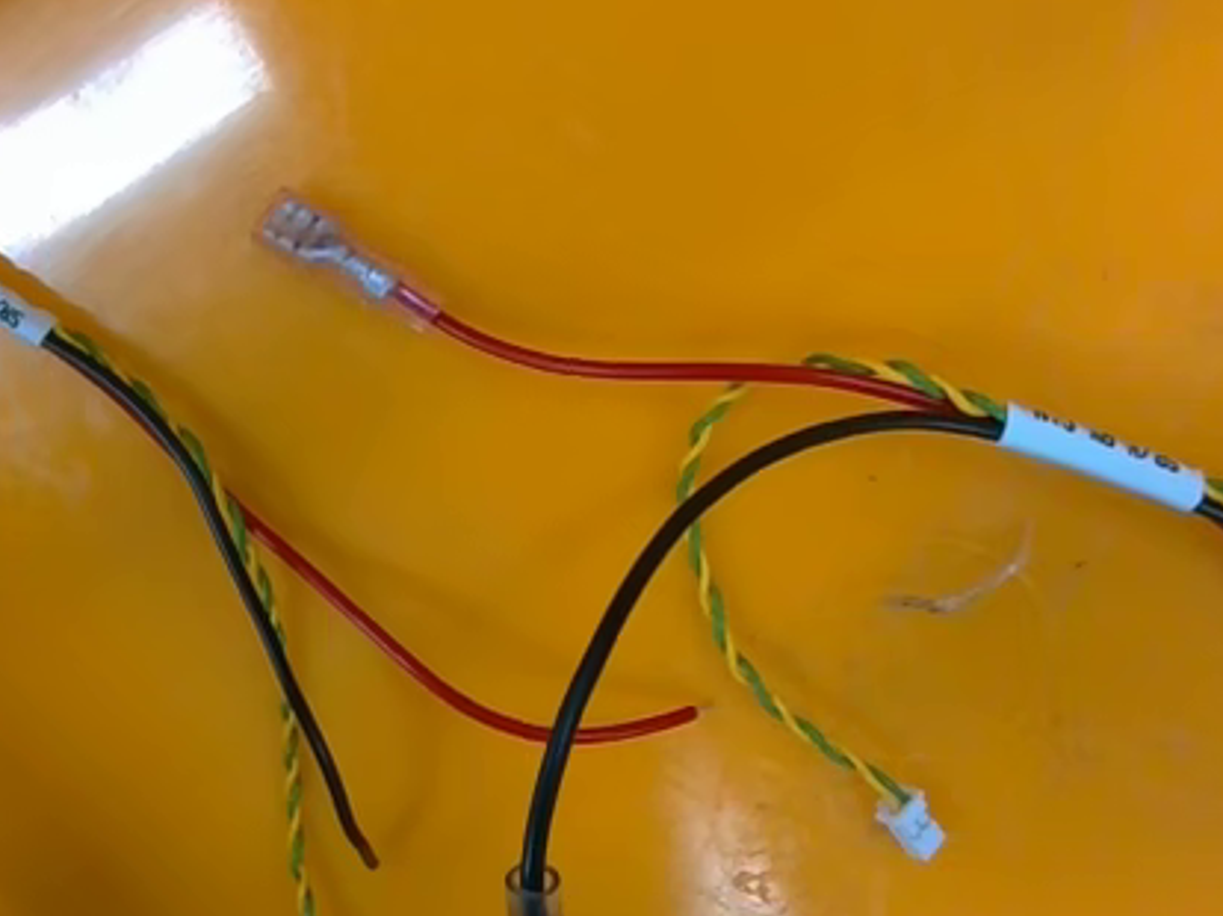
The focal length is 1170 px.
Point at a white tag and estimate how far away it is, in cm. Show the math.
Position in the image: (1026, 432)
Edge pixels: (1005, 422), (1203, 493)
Size in the image = √((1203 - 1005)² + (493 - 422)²) = 210 px
Real size ≈ 2.4 cm
Distance from the camera = focal length × real size / size in the image = 1170 × 2.4 / 210 = 13.4 cm
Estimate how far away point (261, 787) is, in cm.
17.0
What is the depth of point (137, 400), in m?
0.146
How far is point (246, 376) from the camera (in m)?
0.147
